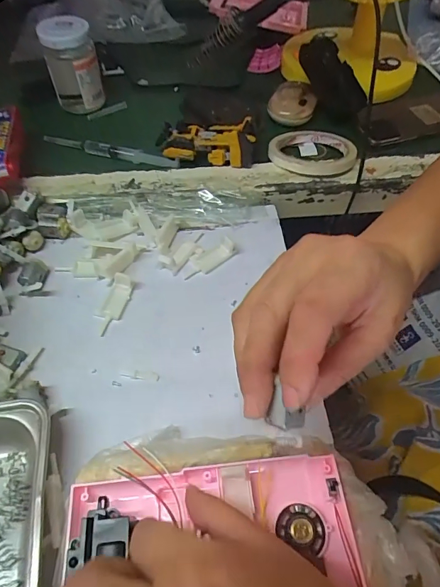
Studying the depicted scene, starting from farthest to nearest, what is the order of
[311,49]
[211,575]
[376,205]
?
[311,49], [376,205], [211,575]

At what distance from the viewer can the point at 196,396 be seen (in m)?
0.32

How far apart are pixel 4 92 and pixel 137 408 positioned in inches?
19.80

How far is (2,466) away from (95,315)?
13.5 cm

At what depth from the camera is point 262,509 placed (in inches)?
9.68

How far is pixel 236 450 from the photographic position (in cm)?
25.3

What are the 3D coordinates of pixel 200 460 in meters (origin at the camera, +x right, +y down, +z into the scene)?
(-0.012, 0.104, 0.251)

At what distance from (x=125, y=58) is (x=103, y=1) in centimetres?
15.1

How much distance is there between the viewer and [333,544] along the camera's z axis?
232 millimetres

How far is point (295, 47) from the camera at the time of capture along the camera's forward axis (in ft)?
2.00

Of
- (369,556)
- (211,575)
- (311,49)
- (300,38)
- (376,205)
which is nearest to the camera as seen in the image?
(211,575)

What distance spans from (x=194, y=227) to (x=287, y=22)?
0.44m

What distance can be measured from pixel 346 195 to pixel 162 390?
29.8 cm

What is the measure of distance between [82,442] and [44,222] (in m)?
0.22

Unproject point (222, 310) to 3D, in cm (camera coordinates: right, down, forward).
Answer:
(0.2, 1.5, 36.5)

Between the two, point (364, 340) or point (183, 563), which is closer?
point (183, 563)

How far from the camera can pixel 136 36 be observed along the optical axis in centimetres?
62.2

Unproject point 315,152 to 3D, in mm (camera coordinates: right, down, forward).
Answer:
(117, -172, 491)

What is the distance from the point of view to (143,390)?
322 millimetres

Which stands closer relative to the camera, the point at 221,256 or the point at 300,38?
the point at 221,256

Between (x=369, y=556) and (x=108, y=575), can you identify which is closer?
(x=108, y=575)

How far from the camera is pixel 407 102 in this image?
55.8 cm

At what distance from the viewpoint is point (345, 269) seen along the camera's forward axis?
0.19 m
